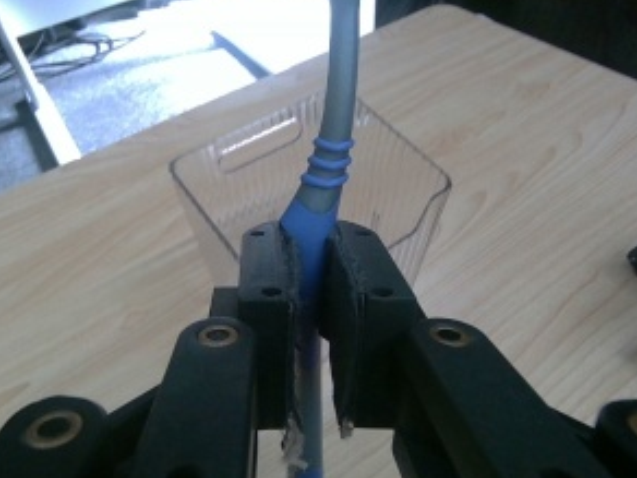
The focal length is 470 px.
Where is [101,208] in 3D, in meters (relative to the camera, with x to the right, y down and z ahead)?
(-0.177, -0.025, 0.367)

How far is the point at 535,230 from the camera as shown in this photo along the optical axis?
357 mm

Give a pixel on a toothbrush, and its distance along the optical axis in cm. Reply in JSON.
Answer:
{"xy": [330, 116], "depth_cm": 9.4}

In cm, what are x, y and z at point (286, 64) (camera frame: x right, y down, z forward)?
(-11.0, -58.6, 159.2)

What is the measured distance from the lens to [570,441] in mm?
56

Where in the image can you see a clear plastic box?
(236,182)

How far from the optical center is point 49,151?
4.383 feet

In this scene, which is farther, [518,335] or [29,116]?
[29,116]

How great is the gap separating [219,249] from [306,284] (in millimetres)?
125

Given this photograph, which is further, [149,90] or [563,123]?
[149,90]

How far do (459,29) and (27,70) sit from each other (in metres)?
1.320

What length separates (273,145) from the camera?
26.4 centimetres

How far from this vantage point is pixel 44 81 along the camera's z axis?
5.109 feet

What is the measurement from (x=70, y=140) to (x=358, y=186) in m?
1.279

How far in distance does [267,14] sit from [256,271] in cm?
199.0

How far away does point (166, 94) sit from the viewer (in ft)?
4.943

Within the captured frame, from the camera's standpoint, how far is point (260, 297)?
0.079 meters

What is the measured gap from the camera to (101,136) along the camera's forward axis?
4.472 feet

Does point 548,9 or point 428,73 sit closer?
point 428,73
